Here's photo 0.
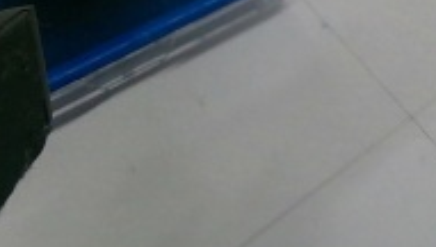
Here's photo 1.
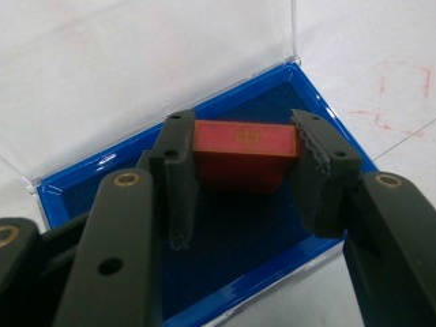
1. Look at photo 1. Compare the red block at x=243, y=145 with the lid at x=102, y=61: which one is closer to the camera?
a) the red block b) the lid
a)
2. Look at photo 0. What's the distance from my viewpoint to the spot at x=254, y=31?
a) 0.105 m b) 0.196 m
b)
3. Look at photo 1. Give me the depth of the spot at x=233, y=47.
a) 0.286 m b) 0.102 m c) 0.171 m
c)
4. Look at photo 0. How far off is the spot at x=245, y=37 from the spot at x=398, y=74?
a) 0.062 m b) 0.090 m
a)
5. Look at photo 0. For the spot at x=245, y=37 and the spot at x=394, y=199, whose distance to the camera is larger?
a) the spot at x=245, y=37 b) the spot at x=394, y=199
a)
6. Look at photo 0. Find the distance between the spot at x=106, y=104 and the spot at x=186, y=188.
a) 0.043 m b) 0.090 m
a)
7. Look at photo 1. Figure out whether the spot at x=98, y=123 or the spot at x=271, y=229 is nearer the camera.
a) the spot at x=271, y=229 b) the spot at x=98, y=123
a)
